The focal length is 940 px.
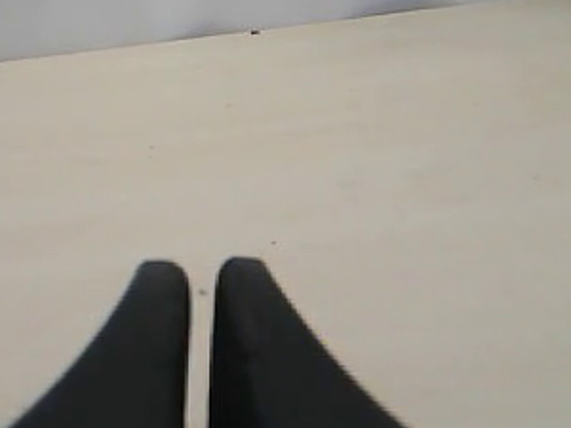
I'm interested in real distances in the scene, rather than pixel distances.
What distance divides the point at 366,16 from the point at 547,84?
0.18m

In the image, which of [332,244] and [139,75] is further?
[139,75]

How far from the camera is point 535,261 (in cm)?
48.8

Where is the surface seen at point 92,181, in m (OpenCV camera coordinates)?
(-0.116, -0.019, 0.556)

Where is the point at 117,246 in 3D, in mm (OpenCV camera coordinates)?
(-90, 18, 500)

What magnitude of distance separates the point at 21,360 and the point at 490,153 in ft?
0.99

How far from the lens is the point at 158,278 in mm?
110

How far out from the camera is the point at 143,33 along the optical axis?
0.74 metres

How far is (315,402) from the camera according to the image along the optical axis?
0.276 ft

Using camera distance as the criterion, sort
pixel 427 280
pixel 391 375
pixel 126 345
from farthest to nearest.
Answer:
pixel 427 280 > pixel 391 375 > pixel 126 345

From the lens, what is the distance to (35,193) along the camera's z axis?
54.7cm

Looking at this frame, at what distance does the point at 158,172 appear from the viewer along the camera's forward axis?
565mm

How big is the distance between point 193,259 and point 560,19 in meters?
0.41

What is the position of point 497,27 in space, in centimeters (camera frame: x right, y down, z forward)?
(16.3, -14.5, 74.0)

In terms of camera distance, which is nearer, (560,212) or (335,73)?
(560,212)

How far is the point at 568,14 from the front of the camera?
0.76m

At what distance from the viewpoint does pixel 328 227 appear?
20.20 inches

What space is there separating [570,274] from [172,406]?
423 millimetres

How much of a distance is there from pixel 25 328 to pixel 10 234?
0.08 metres

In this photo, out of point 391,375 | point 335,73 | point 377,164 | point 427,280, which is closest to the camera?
point 391,375

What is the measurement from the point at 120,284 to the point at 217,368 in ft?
1.23

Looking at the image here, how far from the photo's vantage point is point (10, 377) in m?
0.42

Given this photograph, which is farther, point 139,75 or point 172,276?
point 139,75
